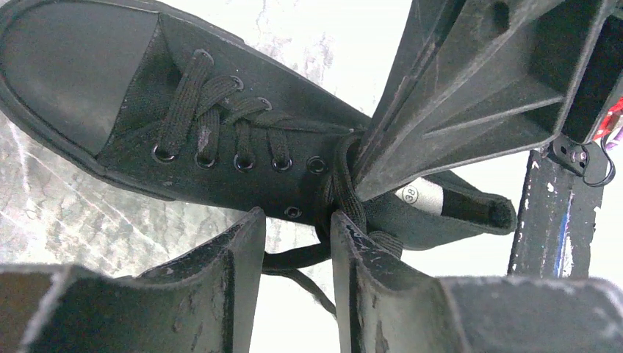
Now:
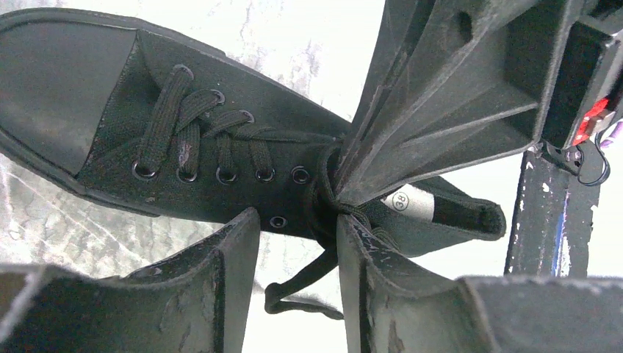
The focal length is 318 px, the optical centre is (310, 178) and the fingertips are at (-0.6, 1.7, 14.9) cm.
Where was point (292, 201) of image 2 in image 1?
[307, 191]
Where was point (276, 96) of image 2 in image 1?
[293, 85]
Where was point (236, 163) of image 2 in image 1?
[254, 151]
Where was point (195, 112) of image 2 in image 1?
[215, 98]
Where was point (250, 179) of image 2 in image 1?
[267, 168]
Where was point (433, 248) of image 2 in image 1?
[443, 241]
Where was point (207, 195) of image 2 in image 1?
[224, 182]
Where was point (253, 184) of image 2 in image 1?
[270, 172]
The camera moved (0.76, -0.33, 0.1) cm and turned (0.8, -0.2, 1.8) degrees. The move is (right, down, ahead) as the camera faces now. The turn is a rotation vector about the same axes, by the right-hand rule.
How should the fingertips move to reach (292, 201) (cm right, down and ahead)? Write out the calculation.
Match in image 1: (307, 191)
Lens distortion: small
Without the rotation = (307, 191) rotated by (-0.8, 0.2, -1.8) degrees = (309, 196)
Shift in x = 309 - 292 = 17 px
Pixels from centre = 309 - 310 = -1 px
Depth = (focal length * move right - pixels from centre * move ahead) / shift = (318 * 0.76 - (-1) * 0.1) / 17 = (241.68 - (-0.1)) / 17 = 241.78 / 17 = 14.2 cm
Right of the camera = (x - centre x) * depth / focal length = (292 - 310) * 14.2 / 318 = -0.8 cm
Down from the camera = (y - centre y) * depth / focal length = (201 - 178) * 14.2 / 318 = 1.0 cm
From the fingertips = (right, down, depth) - fingertips = (-0.8, 1.0, 14.2) - (-0.6, 1.7, 14.9) = (-0.2, -0.7, -0.7) cm
Between the fingers? maybe
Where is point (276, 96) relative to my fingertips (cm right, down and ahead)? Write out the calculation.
Match in image 1: (293, 85)
Lens distortion: small
Without the rotation = (293, 85) rotated by (-0.8, 0.2, -1.8) degrees = (291, 90)
Shift in x = 291 - 276 = 15 px
Pixels from centre = 291 - 310 = -19 px
Depth = (focal length * move right - pixels from centre * move ahead) / shift = (318 * 0.76 - (-19) * 0.1) / 15 = (241.68 - (-1.9)) / 15 = 243.58 / 15 = 16.2 cm
Right of the camera = (x - centre x) * depth / focal length = (276 - 310) * 16.2 / 318 = -1.7 cm
Down from the camera = (y - centre y) * depth / focal length = (96 - 178) * 16.2 / 318 = -4.2 cm
From the fingertips = (right, down, depth) - fingertips = (-1.7, -4.2, 16.2) - (-0.6, 1.7, 14.9) = (-1.1, -5.9, 1.3) cm
Between the fingers? no
